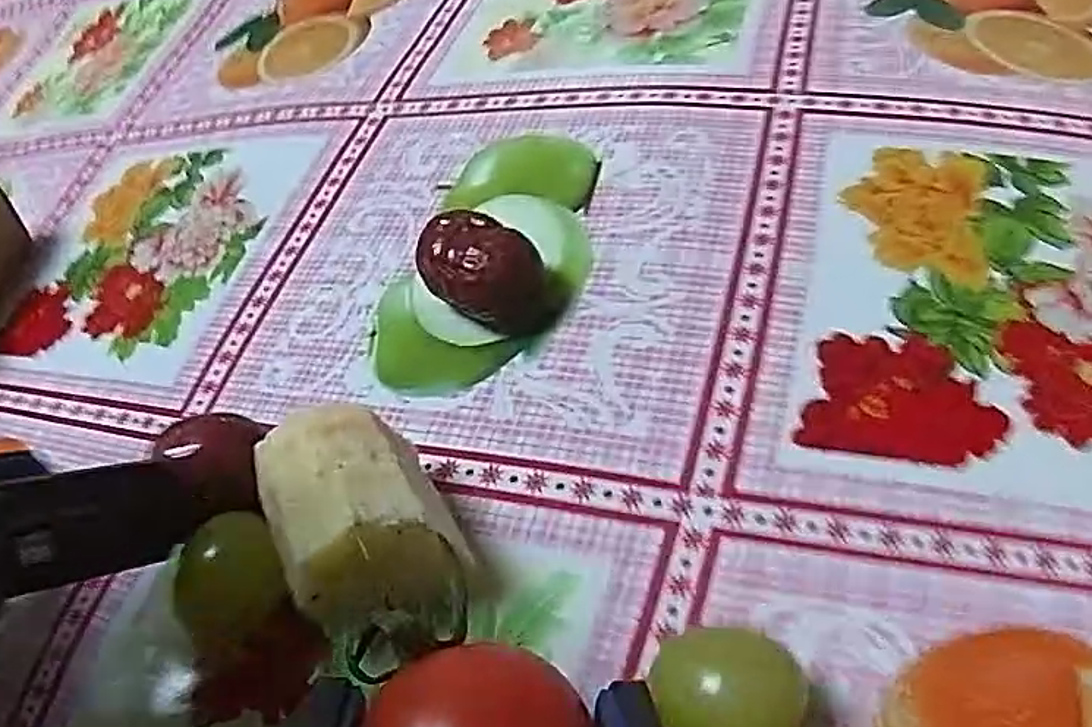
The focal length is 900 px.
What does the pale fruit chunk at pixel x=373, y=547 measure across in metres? 0.028 m
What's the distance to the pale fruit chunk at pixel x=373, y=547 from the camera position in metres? 0.144 m
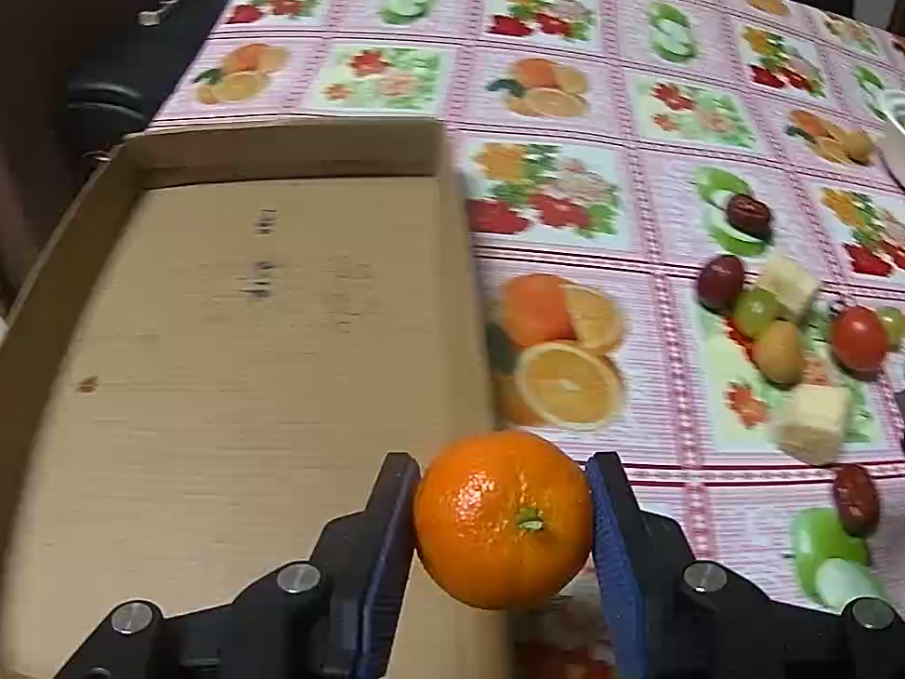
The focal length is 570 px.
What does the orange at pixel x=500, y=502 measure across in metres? 0.033 m
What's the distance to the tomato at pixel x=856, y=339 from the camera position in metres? 0.245 m
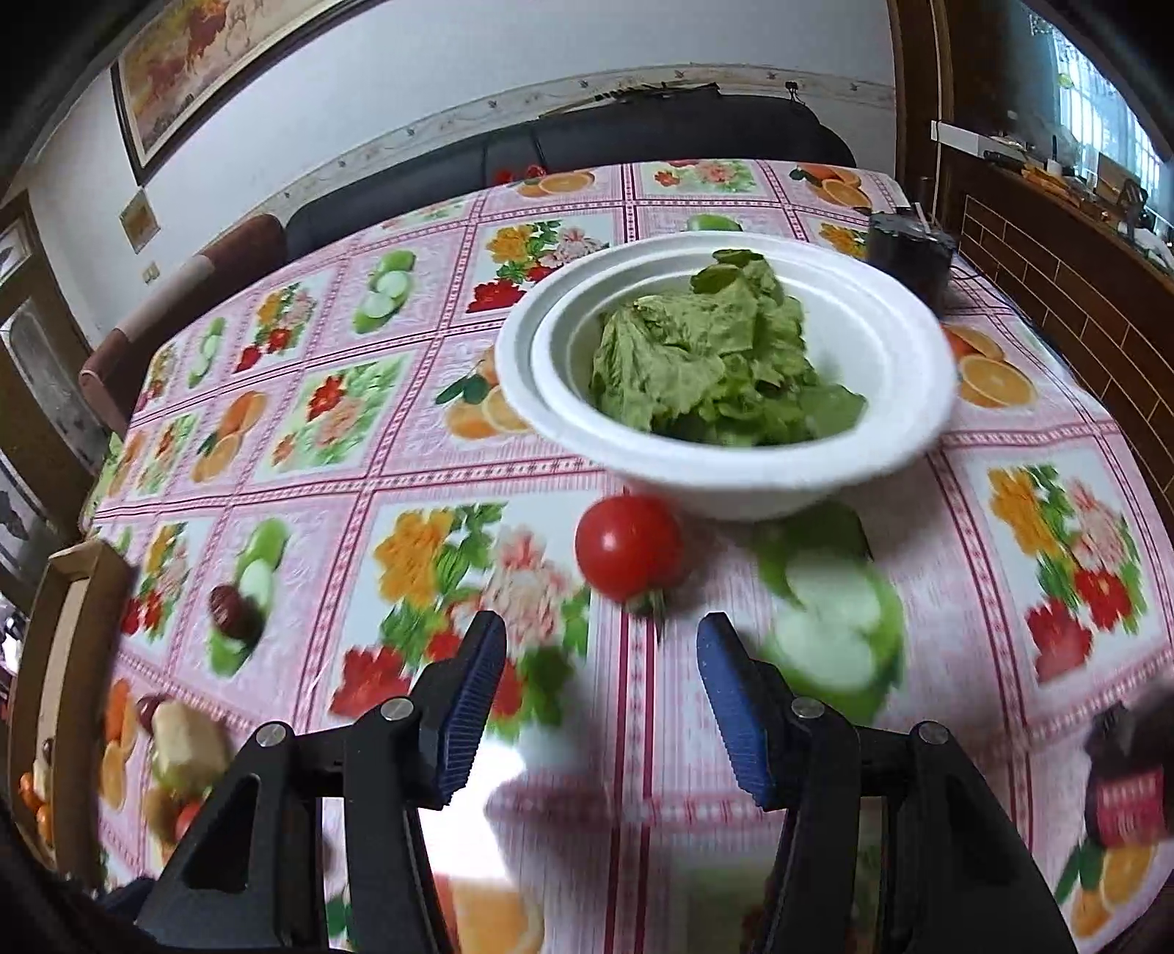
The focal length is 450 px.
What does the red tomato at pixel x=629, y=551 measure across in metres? 0.031 m
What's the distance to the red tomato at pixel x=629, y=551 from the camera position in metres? 0.124 m
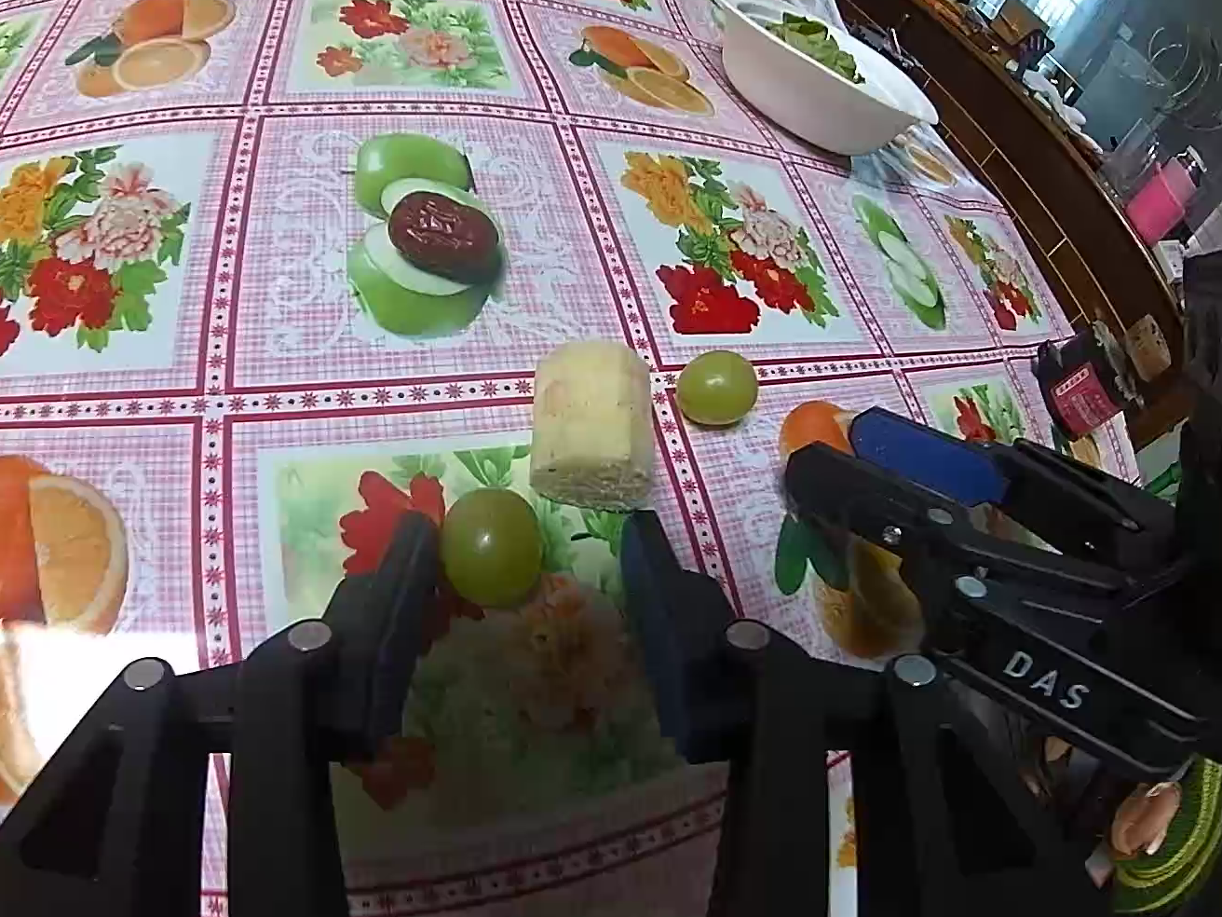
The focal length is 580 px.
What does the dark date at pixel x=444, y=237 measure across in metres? 0.022 m
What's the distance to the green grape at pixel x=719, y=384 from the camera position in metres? 0.154 m
